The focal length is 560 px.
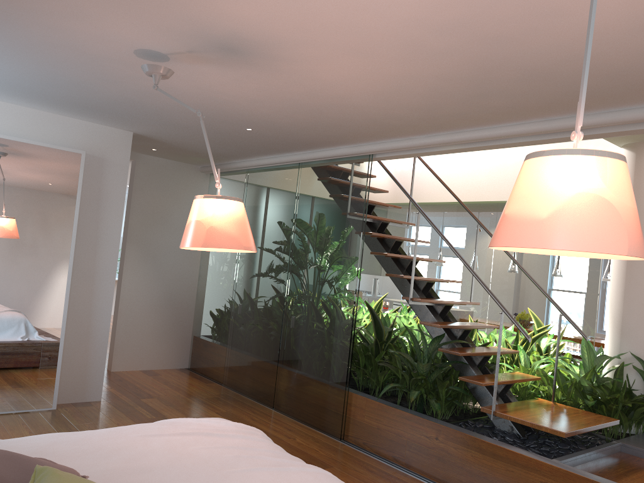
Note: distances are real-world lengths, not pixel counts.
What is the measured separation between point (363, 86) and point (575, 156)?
1.88m

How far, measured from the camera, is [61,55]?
3008mm

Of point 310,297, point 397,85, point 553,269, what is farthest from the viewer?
point 553,269

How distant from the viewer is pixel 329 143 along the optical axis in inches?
177

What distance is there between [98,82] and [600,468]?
3889 mm

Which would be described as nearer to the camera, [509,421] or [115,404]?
[509,421]

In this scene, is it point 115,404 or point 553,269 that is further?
point 553,269

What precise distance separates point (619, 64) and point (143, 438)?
8.37 ft

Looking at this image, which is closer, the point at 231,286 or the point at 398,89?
the point at 398,89

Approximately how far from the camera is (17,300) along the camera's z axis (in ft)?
13.9

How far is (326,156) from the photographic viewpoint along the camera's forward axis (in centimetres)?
475

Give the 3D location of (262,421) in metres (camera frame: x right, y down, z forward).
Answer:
(-0.50, 1.52, 4.71)

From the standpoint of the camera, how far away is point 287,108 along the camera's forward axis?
3590 mm

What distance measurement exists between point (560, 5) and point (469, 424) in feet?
9.75

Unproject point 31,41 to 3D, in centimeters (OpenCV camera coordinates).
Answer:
(-147, -102, 283)

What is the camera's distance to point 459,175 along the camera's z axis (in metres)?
6.63

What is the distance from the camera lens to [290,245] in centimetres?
515

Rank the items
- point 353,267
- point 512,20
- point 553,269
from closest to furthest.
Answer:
point 512,20 → point 353,267 → point 553,269

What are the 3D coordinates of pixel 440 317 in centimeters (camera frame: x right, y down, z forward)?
(95, 61, 448)

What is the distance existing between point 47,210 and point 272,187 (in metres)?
2.02

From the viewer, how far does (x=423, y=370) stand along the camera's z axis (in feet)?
13.2

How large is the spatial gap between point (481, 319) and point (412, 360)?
102 inches

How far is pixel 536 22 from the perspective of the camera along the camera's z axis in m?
2.05
